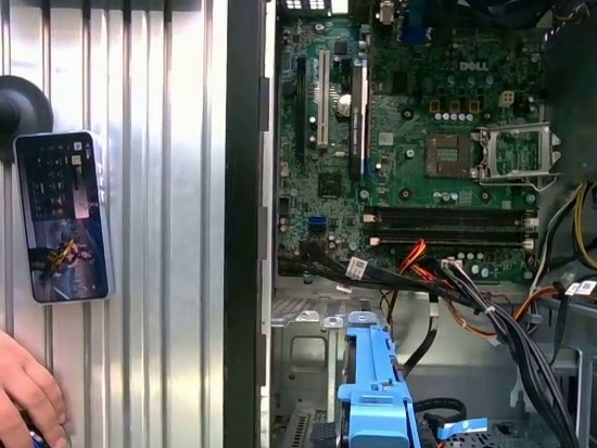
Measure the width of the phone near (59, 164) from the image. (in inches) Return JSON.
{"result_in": 3.2}
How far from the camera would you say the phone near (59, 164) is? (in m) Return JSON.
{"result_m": 0.408}
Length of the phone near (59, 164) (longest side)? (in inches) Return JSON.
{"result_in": 6.3}
